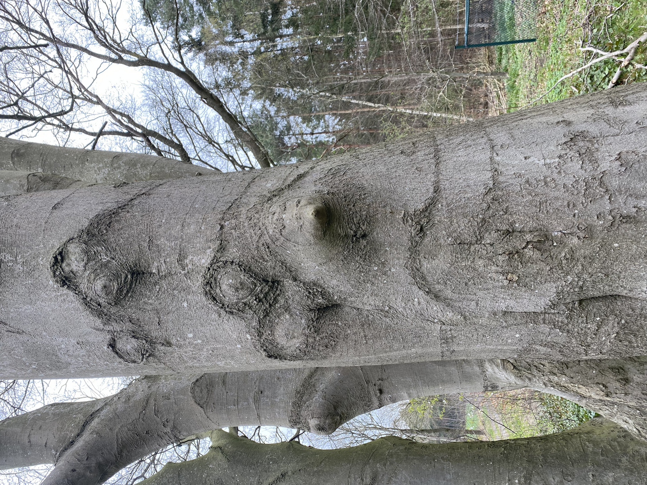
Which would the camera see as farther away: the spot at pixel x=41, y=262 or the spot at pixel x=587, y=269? spot at pixel x=41, y=262
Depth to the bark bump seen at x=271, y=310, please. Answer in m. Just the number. 1.32
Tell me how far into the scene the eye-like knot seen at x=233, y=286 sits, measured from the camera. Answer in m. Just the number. 1.29
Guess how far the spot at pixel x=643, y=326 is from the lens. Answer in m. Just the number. 1.22
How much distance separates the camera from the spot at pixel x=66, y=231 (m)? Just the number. 1.39
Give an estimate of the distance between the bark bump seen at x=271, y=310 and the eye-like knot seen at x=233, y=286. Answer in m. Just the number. 0.11
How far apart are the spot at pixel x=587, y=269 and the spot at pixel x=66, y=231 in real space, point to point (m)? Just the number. 1.26
